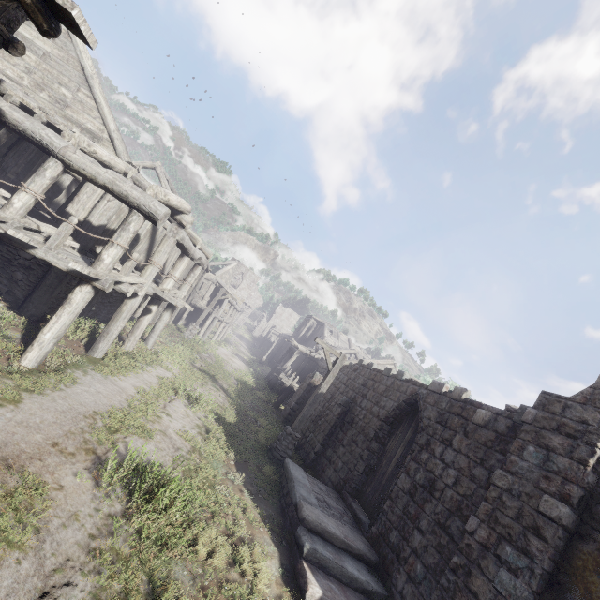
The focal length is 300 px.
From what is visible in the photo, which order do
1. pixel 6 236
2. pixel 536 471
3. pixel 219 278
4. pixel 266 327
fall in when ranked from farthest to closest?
pixel 266 327 > pixel 219 278 > pixel 6 236 > pixel 536 471

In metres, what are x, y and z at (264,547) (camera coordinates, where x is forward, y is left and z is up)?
(6.45, 0.76, -5.33)

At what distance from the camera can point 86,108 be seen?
10.0 m

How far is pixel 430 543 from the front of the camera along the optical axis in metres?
6.72

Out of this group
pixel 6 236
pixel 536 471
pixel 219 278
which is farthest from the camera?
pixel 219 278

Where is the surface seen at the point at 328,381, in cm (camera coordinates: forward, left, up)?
(1195, -114, -323)

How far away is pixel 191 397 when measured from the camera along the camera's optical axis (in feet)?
36.7

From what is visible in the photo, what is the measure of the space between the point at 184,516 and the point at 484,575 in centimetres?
544

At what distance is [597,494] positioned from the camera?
4969mm

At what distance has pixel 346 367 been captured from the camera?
16281 millimetres

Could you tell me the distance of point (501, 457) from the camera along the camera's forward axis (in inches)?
260

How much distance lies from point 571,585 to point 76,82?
56.8ft

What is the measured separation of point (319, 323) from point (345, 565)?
143ft

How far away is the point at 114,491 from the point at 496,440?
7859mm

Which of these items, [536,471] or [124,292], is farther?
[124,292]

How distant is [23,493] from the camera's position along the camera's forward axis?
405 centimetres

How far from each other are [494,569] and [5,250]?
14200mm

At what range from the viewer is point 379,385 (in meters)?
12.4

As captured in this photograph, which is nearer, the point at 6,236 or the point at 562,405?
the point at 562,405

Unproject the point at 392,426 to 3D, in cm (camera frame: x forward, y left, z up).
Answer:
(1059, -326, -445)

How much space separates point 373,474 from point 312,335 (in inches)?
1540

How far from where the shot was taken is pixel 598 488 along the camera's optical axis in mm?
5000

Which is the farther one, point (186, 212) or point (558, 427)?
point (186, 212)
